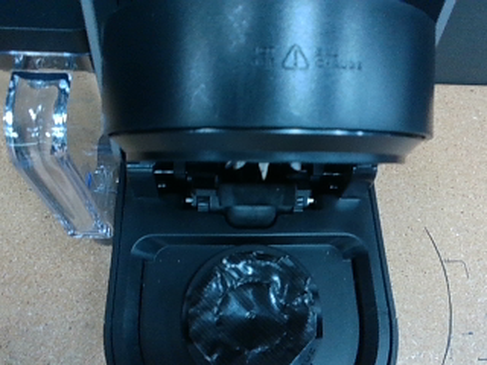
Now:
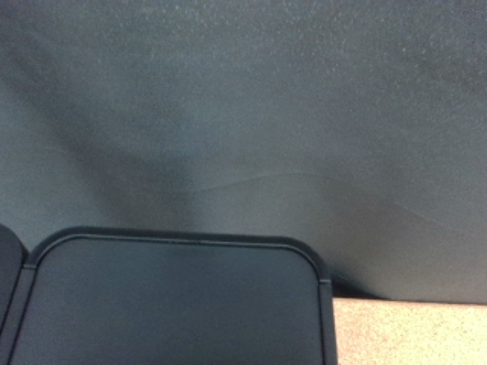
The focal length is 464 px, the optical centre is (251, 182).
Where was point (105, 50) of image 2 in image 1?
out of view
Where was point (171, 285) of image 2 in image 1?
out of view
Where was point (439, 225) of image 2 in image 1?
out of view
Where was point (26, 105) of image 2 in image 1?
out of view
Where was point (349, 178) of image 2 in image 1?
out of view
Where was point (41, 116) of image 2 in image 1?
out of view
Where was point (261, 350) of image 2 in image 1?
out of view
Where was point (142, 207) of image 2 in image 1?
out of view
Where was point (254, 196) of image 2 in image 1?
out of view
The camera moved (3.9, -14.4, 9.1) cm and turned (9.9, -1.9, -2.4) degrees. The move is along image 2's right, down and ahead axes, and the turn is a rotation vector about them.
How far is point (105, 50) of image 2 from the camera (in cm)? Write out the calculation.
Same point in image 1: out of view, so can't triangulate
Depth by eye ≈ 23.2 cm
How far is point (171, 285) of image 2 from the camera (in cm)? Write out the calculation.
Same point in image 1: out of view, so can't triangulate
Depth by eye ≈ 18.0 cm
